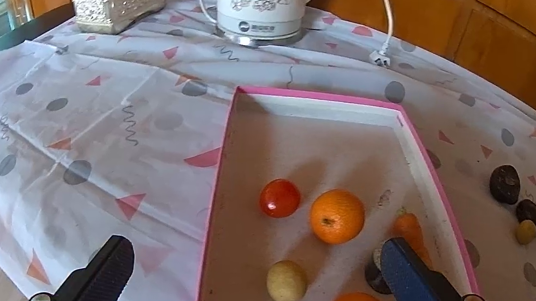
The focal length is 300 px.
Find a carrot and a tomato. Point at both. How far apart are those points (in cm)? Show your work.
Carrot: pixel (409, 229), depth ≈ 19.9 cm
Tomato: pixel (280, 198), depth ≈ 21.1 cm
Difference in the image plane ≈ 10.3 cm
Depth difference = 21.1 - 19.9 = 1.2 cm
Straight-line distance = √(difference in the image plane² + depth difference²) = √(10.3² + 1.2²) = 10.4 cm
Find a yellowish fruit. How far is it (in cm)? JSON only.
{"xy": [286, 281], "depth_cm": 16.5}
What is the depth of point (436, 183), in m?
0.225
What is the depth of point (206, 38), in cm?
46.0
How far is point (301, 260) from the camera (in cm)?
19.8
